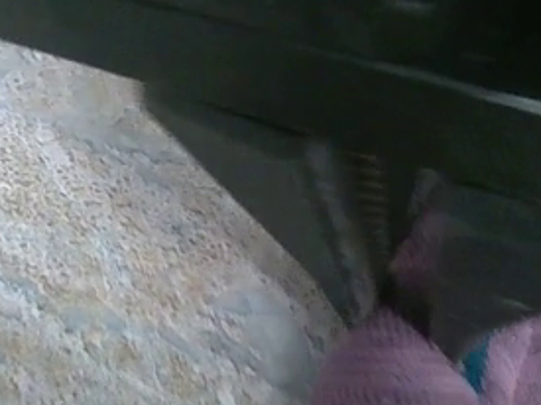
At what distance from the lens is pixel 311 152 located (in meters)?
0.068

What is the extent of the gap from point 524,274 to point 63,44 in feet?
0.151

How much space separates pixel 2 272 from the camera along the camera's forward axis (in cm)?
12.6

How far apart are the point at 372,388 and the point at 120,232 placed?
5.4cm

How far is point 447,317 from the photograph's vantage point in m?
0.096

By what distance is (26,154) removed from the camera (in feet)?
0.447

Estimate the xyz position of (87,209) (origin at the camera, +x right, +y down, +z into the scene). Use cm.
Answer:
(-3.2, 0.1, 13.7)

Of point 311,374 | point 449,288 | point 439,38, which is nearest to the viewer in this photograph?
point 439,38

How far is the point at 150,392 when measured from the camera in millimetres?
128

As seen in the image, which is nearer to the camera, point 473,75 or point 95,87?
point 473,75

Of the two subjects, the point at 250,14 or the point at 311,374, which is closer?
the point at 250,14

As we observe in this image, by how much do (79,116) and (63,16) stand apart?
0.260ft

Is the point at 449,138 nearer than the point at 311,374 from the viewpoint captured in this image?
Yes

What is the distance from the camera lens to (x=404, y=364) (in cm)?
11.2

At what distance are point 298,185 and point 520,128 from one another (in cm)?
2.4

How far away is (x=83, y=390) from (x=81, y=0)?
7.6cm

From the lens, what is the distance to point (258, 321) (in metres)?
0.144

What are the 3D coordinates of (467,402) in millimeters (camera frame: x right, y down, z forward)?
(29, 30, 112)

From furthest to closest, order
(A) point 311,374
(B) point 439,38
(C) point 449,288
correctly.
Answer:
(A) point 311,374 > (C) point 449,288 > (B) point 439,38

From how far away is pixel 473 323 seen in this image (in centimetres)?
9.4

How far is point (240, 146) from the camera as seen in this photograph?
6.9cm

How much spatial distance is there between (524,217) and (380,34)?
0.061ft

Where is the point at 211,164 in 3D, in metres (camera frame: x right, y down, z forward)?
(-0.006, -0.004, 0.076)
